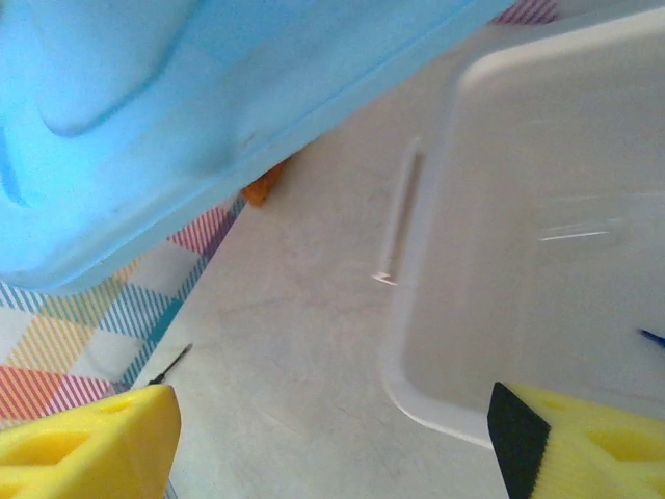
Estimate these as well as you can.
estimated depth of pixel (145, 225) = 124 mm
pixel (191, 448) compared to pixel (405, 37), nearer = Pixel (405, 37)
distance from pixel (191, 448) to pixel (145, 225) = 490 mm
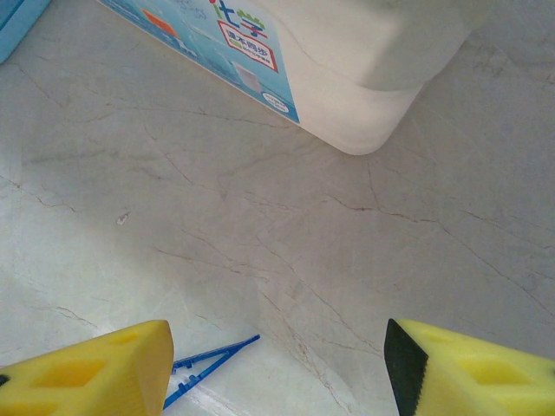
estimated depth of pixel (107, 159) = 243 mm
pixel (315, 93) compared to pixel (546, 137), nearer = Pixel (315, 93)
distance from pixel (546, 137) to pixel (107, 159) = 288 mm
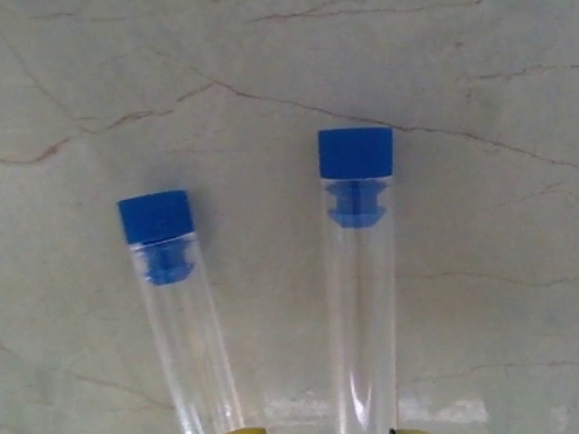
estimated depth of pixel (490, 316) = 119 mm
distance from pixel (133, 81) to pixel (498, 40) = 82 mm
